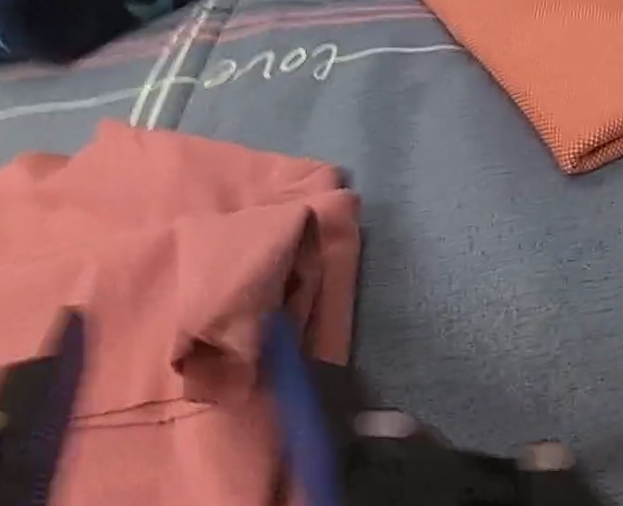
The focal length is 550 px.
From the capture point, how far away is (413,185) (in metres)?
0.194

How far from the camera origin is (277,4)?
29.4 centimetres

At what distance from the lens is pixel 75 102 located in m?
0.264

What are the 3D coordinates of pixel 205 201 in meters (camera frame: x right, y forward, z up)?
(-0.040, 0.203, 0.019)

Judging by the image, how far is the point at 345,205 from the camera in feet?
0.580

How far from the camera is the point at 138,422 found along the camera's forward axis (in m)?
0.165

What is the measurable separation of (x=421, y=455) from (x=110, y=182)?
0.185 metres

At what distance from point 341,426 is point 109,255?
14.1 cm

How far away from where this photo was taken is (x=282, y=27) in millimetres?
270

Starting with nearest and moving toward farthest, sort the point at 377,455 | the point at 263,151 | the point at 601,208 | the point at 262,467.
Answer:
the point at 377,455, the point at 262,467, the point at 601,208, the point at 263,151

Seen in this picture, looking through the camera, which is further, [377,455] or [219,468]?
[219,468]

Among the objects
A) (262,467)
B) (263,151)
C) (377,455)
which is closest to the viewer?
(377,455)

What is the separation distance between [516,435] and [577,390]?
0.022 m

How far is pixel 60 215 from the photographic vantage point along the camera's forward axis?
0.714 ft

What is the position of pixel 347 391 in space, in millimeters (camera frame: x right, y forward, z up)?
(7, 94, -24)

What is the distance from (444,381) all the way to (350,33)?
0.177 meters

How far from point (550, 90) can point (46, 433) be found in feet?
0.634

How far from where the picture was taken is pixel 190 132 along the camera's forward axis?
0.761ft

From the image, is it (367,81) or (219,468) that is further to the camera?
(367,81)

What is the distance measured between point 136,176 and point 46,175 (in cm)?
5.1

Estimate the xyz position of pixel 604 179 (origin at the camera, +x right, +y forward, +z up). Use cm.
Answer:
(10.7, 17.6, 2.2)

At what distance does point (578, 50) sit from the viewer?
0.640 ft

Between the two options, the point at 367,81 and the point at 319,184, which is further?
the point at 367,81
